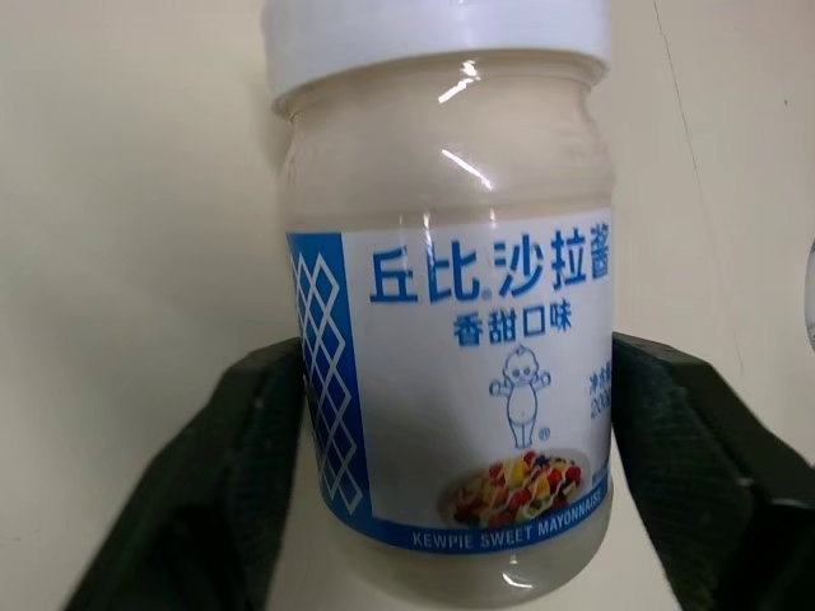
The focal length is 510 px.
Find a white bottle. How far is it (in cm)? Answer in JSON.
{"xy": [446, 196], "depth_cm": 6.6}
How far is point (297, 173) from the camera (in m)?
0.077
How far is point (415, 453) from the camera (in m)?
0.074
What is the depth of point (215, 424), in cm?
6.6
